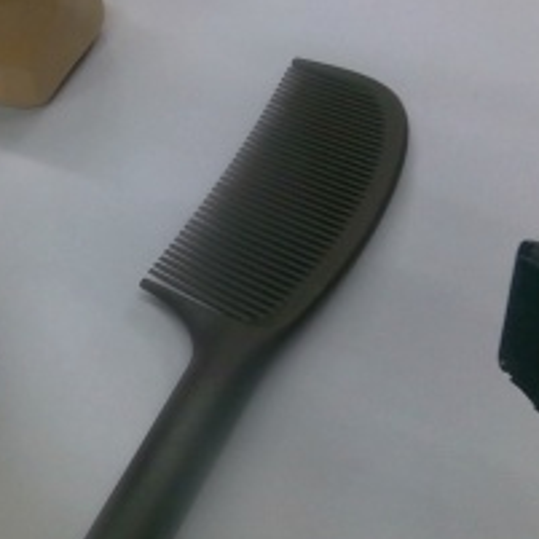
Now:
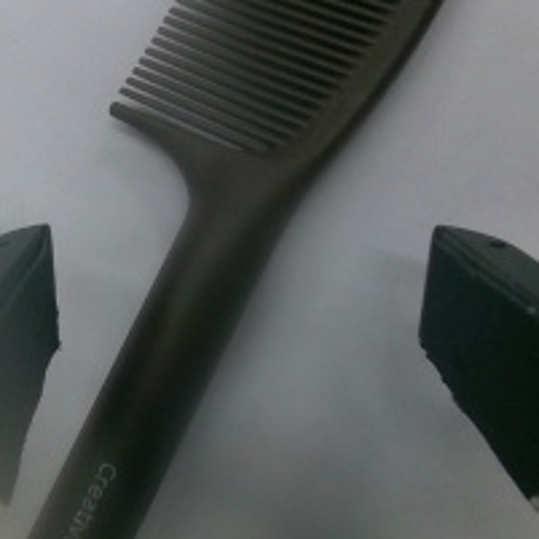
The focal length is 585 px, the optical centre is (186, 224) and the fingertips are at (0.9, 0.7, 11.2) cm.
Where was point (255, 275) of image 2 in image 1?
[237, 415]
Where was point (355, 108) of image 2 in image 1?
[316, 294]
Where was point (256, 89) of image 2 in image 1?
[245, 276]
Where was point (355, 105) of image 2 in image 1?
[316, 292]
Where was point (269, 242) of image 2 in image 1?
[249, 388]
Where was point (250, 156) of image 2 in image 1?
[239, 324]
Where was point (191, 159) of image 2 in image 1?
[197, 323]
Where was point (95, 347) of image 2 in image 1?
[104, 464]
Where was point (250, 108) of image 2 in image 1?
[240, 290]
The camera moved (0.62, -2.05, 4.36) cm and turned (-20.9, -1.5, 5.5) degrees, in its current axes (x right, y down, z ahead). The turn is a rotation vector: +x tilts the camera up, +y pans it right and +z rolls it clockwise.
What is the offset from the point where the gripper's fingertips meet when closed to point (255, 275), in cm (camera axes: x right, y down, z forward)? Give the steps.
Same point in image 1: (237, 415)
Lens distortion: small
Without the rotation = (237, 415) rotated by (20.9, 1.5, -5.5) degrees = (257, 190)
Parallax in y = 190 − 275 = -85 px
Pixels from centre = 190 − 224 = -34 px
Depth = (focal length × move down − pixels from centre × move ahead) / parallax = (585 × (-2.05) − (-34) × 4.36) / (-85) = (-1199.25 − (-148.24)) / (-85) = -1051.01 / (-85) = 12.4 cm
Right of the camera = (x − centre x) × depth / focal length = (255 − 186) × 12.4 / 585 = 1.5 cm
Down from the camera = (y − centre y) × depth / focal length = (275 − 224) × 12.4 / 585 = 1.1 cm
Offset = (right, down, depth) − fingertips = (1.5, 1.1, 12.4) − (0.9, 0.7, 11.2) = (0.6, 0.4, 1.2) cm
Between the fingers? maybe
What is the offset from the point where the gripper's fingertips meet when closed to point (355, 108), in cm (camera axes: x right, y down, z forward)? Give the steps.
Same point in image 1: (316, 294)
Lens distortion: small
Without the rotation = (316, 294) rotated by (20.9, 1.5, -5.5) degrees = (332, 63)
Parallax in y = 63 − 108 = -45 px
Pixels from centre = 63 − 224 = -161 px
Depth = (focal length × move down − pixels from centre × move ahead) / parallax = (585 × (-2.05) − (-161) × 4.36) / (-45) = (-1199.25 − (-701.96)) / (-45) = -497.29 / (-45) = 11.1 cm
Right of the camera = (x − centre x) × depth / focal length = (355 − 186) × 11.1 / 585 = 3.2 cm
Down from the camera = (y − centre y) × depth / focal length = (108 − 224) × 11.1 / 585 = -2.2 cm
Offset = (right, down, depth) − fingertips = (3.2, -2.2, 11.1) − (0.9, 0.7, 11.2) = (2.3, -2.9, -0.1) cm
Between the fingers? no
